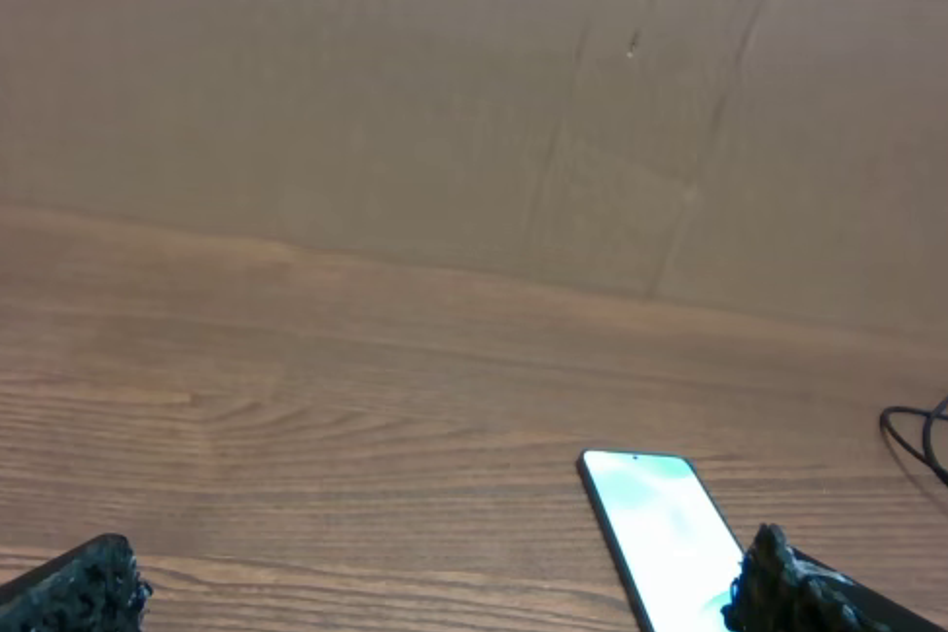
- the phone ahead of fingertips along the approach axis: 18.6 centimetres
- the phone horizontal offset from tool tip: Right: 12.1 centimetres
